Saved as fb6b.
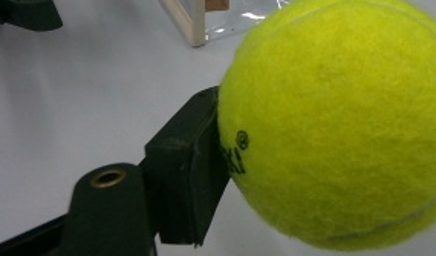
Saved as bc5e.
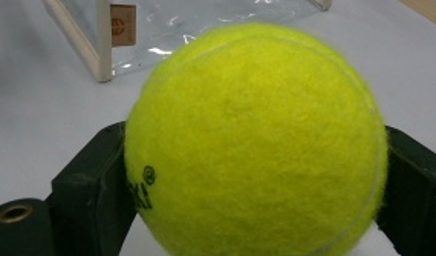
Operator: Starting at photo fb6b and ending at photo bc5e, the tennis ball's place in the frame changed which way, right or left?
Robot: Left
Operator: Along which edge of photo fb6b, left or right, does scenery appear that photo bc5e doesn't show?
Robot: Left
